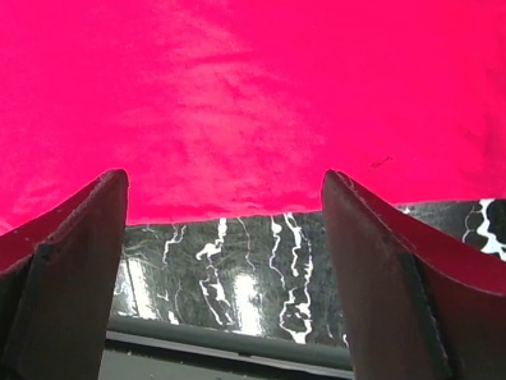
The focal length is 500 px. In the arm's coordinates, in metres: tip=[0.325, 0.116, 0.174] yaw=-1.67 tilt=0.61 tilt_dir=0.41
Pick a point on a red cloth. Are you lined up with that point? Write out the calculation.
Red cloth: pixel (225, 1)
Going straight down, the gripper lands at: (314, 58)
Offset right in the image: about -0.054 m
Offset up in the image: about 0.031 m
Image right, in the arm's axes = (cos(yaw), sin(yaw)) = (cos(-1.67), sin(-1.67)) = (-0.099, -0.995)
Image up, in the arm's axes = (-sin(yaw), cos(yaw)) = (0.995, -0.099)
Move = offset right * image right + offset up * image up = -0.054 * (-0.099, -0.995) + 0.031 * (0.995, -0.099) = (0.036, 0.051) m
New position = tip + move = (0.325, 0.116) + (0.036, 0.051) = (0.361, 0.167) m
Length of the move = sqrt(0.036^2 + 0.051^2) = 0.062 m
Lined up (within 0.02 m)? 0.062 >= 0.02, so no
